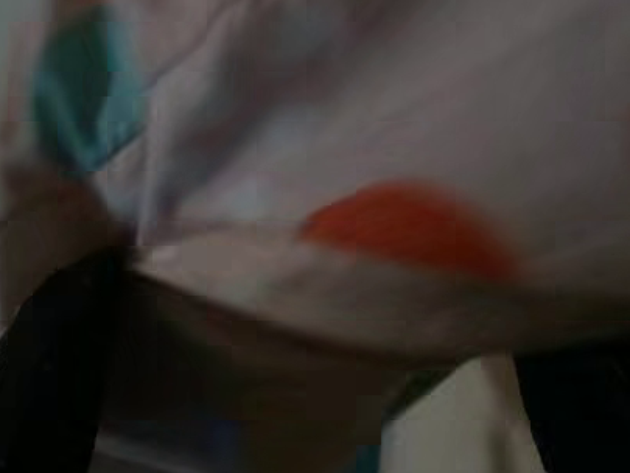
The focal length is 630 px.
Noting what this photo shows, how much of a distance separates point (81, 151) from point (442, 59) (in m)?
0.060

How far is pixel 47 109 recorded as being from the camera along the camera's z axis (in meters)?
0.098

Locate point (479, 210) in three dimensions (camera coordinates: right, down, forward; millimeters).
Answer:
(17, -3, 69)

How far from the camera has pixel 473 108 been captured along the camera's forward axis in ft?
0.216

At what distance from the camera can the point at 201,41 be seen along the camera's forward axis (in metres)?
0.078

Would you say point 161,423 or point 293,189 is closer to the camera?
point 293,189

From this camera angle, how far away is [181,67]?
81 millimetres

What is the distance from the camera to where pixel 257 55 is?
7.5 centimetres

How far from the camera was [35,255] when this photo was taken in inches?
4.03

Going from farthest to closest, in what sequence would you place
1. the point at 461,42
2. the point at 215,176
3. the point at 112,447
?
the point at 112,447 → the point at 215,176 → the point at 461,42

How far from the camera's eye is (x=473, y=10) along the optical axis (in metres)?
0.066

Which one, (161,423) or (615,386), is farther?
(161,423)

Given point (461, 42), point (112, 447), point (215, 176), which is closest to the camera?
point (461, 42)

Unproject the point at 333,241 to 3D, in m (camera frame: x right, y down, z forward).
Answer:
(0.002, 0.001, 0.076)

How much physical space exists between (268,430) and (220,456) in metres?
0.010

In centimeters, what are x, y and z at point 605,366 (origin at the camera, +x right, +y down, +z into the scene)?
(3.4, 1.5, 8.0)

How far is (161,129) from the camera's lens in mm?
85

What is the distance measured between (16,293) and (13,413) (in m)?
0.037

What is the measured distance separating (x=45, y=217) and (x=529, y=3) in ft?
0.257

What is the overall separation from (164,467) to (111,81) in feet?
0.213

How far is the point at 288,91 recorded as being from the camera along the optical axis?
7.6 centimetres

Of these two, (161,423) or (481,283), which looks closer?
(481,283)

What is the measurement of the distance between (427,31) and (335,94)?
0.041 ft
